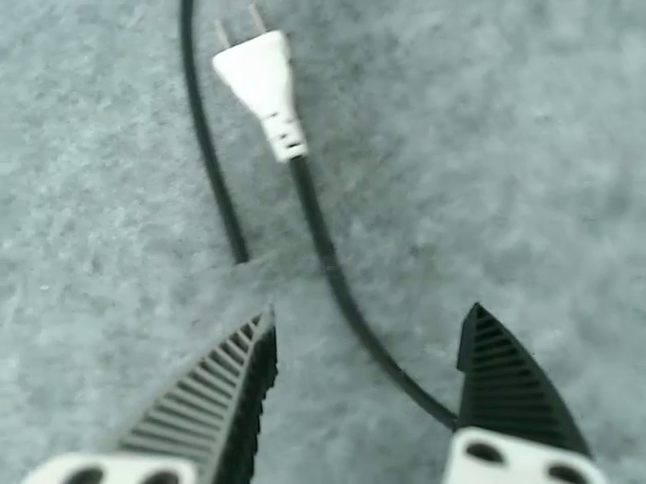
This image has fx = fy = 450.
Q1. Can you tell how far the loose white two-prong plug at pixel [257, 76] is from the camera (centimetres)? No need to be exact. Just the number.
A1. 15

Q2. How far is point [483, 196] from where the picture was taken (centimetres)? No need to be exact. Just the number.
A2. 15

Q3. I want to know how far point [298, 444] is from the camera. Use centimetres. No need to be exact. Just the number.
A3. 15

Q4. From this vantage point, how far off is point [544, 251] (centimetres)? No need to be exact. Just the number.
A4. 15

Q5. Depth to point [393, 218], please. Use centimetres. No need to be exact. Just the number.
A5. 15

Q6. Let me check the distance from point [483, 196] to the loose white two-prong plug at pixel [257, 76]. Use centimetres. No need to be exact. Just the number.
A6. 8

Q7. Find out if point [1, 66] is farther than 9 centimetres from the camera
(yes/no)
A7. Yes

